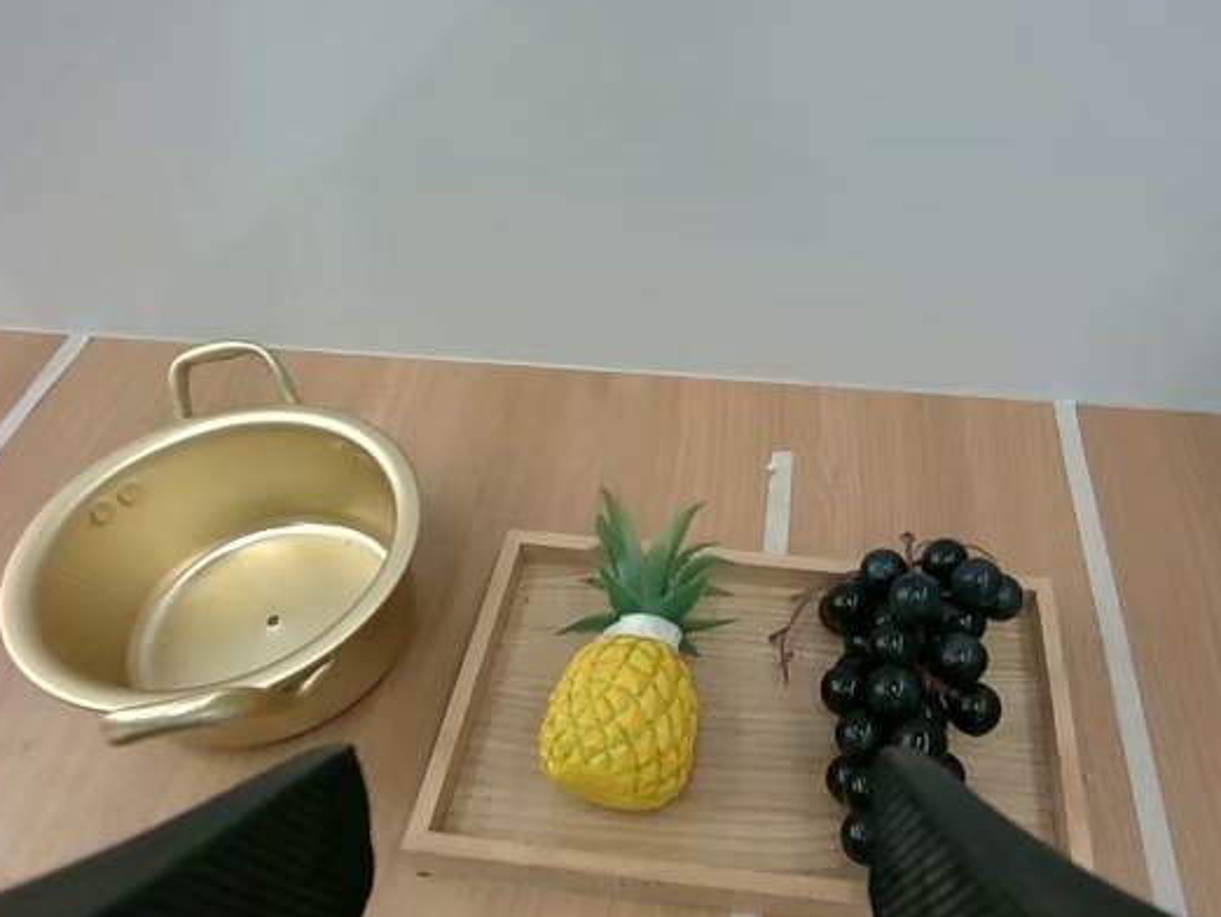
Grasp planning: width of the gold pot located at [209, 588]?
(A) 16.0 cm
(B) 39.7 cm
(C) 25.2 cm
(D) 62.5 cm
(A) 16.0 cm
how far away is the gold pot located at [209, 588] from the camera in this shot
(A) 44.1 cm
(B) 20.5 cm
(A) 44.1 cm
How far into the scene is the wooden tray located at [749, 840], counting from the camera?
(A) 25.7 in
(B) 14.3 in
(B) 14.3 in
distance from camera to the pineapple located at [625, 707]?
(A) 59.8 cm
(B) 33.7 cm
(B) 33.7 cm
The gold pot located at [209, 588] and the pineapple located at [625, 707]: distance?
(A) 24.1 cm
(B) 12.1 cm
(A) 24.1 cm
